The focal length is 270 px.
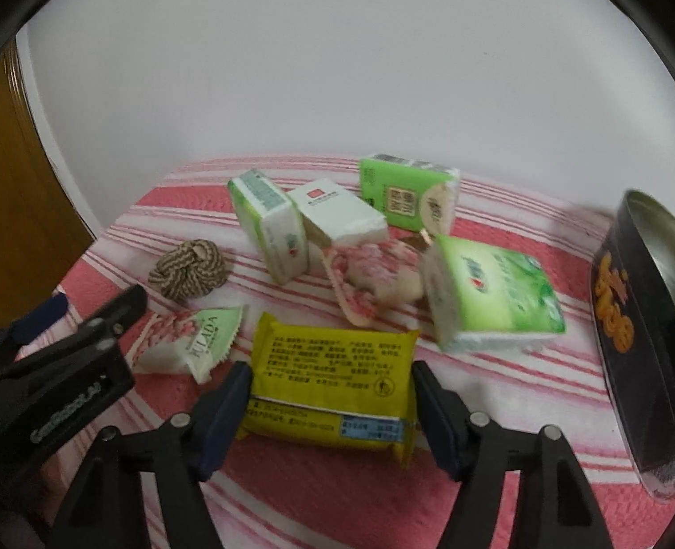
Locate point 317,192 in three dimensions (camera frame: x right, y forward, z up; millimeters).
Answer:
(-14, 184, 57)

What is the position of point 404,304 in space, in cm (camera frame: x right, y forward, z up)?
(3.5, 13.9, -1.5)

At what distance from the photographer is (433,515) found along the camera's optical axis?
73mm

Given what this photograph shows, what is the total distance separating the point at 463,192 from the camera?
0.717 ft

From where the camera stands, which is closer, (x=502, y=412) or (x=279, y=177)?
(x=502, y=412)

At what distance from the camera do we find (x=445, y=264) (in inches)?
4.72

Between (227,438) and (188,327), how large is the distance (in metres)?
0.086

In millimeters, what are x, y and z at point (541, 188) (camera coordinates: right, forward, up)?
(218, 223, 95)

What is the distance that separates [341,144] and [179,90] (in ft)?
0.902

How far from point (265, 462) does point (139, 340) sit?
0.116 meters

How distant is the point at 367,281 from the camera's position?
14.0 cm

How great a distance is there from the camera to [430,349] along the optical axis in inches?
4.87

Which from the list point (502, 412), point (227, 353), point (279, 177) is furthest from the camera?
point (279, 177)

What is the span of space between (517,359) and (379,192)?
0.132 metres

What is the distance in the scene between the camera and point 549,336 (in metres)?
0.097

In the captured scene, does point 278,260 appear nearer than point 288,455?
No

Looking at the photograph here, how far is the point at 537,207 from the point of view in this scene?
0.658 ft

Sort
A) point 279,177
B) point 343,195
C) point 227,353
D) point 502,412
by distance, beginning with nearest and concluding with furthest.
point 502,412, point 227,353, point 343,195, point 279,177

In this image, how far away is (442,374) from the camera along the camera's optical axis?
0.115m

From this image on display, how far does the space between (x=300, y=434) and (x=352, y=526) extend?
0.047 metres

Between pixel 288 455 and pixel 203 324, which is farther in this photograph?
pixel 203 324

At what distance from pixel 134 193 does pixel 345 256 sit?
0.676 m

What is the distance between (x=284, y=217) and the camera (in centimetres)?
13.7
